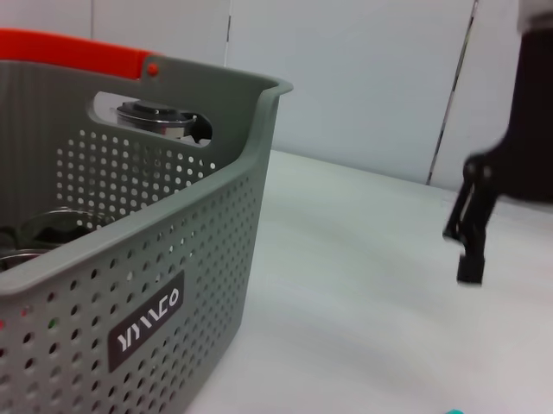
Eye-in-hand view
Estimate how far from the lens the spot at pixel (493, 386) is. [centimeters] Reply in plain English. The camera sees the spot at pixel (493, 386) at a depth of 38.8 centimeters.
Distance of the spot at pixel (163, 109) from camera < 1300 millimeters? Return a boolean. True
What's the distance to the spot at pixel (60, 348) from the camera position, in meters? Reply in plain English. In this image, the depth of the spot at pixel (60, 348) is roughly 0.186 meters.
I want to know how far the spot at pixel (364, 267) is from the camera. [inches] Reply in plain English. The estimated depth of the spot at pixel (364, 267) from the camera is 21.3 inches.
